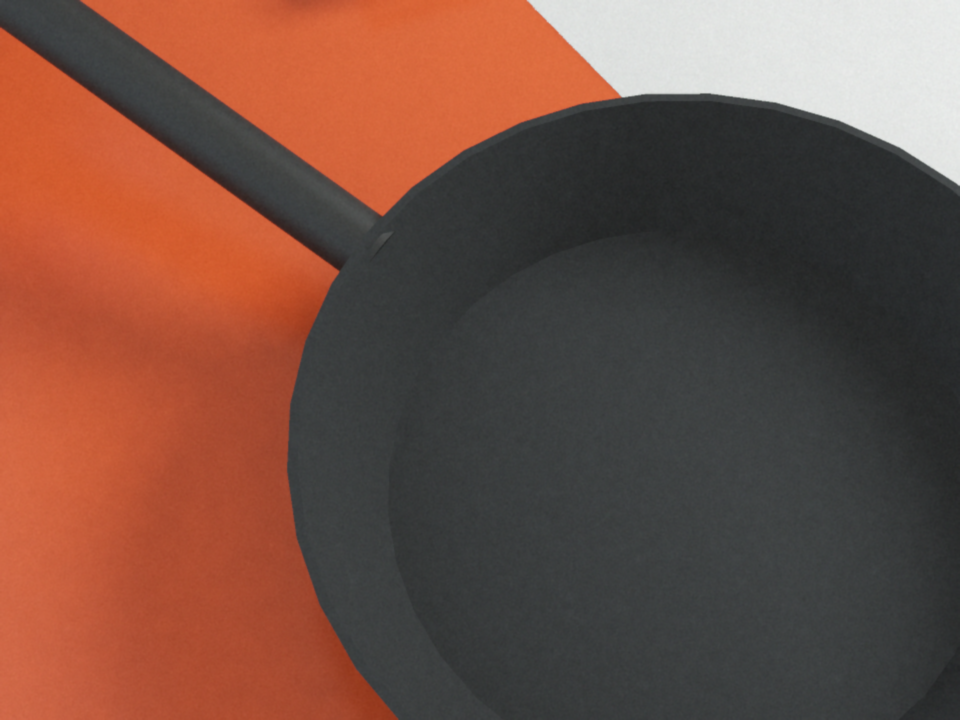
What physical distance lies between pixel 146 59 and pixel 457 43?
0.411ft

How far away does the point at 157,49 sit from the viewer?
0.609m

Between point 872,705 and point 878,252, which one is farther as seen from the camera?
point 878,252

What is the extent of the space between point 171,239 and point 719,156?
0.185 meters

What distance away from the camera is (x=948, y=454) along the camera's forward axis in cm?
53.2

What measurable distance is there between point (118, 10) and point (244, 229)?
0.348ft

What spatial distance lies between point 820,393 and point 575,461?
0.270 feet

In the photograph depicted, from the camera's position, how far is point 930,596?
51.1 centimetres

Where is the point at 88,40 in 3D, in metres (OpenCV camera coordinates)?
(-0.122, -0.100, 0.530)

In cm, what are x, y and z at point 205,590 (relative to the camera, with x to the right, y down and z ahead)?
(-8.4, 7.0, 51.7)

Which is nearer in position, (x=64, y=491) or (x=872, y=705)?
(x=872, y=705)

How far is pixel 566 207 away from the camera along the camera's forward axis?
1.830 ft

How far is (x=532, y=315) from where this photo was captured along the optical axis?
1.820 feet

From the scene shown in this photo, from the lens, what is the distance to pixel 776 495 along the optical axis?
0.526 metres

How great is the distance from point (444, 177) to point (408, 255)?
2.7cm

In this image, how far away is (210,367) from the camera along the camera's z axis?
1.809 feet

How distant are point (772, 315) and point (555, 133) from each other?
0.093 m

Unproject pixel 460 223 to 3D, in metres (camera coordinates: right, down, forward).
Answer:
(-0.006, -0.044, 0.542)

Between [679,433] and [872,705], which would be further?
[679,433]

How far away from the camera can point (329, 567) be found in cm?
47.8

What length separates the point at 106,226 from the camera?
575mm
